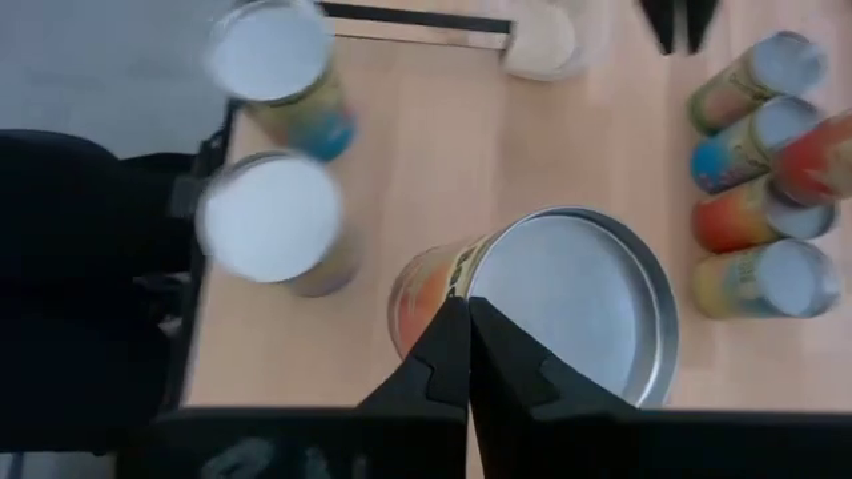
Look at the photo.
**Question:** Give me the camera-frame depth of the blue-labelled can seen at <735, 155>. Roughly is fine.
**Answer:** around 0.42 metres

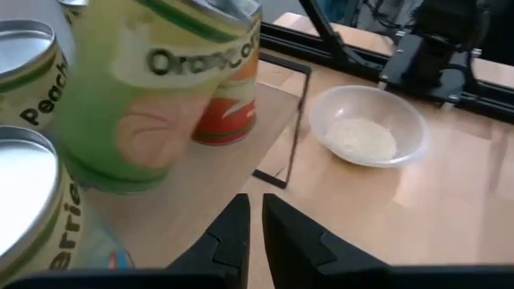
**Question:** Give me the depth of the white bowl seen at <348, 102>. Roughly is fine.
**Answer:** around 0.45 metres

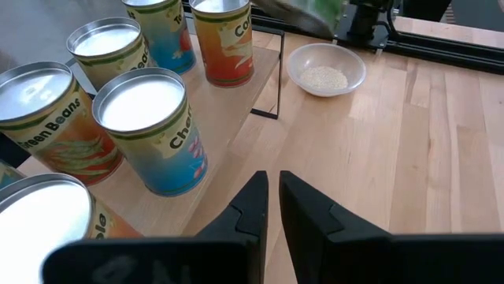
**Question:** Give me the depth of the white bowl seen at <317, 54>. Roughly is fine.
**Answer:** around 0.56 metres

